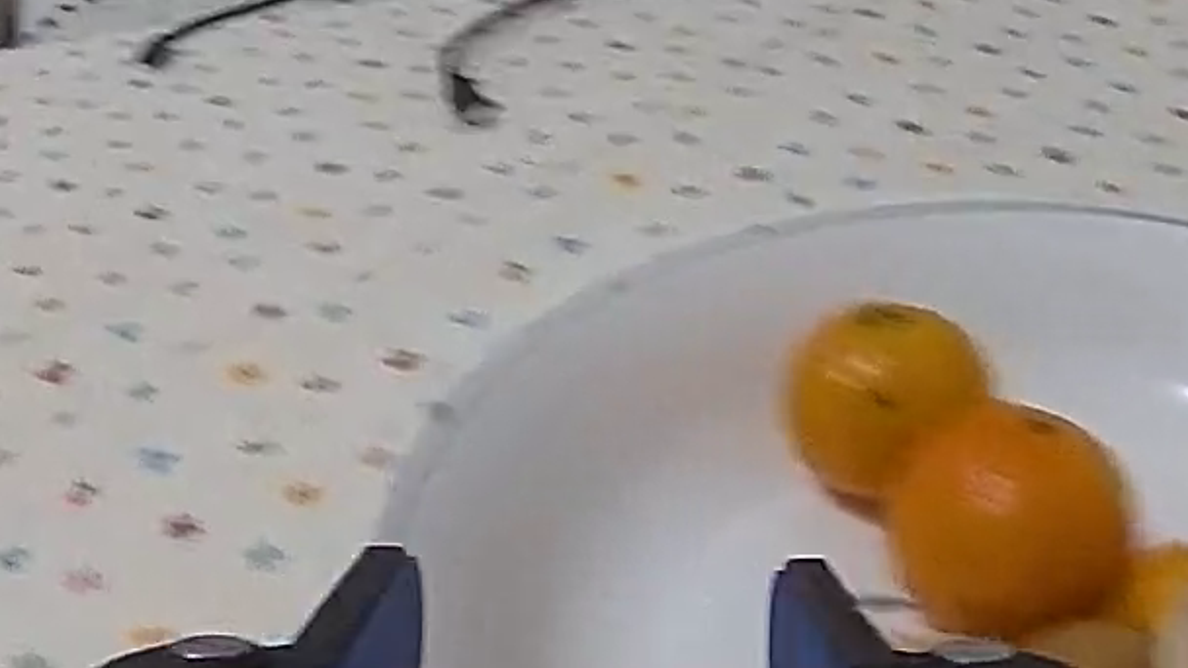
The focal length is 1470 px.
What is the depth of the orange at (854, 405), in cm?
26.9
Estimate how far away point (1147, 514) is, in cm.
25.8
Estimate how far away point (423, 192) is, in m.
0.425
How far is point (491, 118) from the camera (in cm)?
47.0
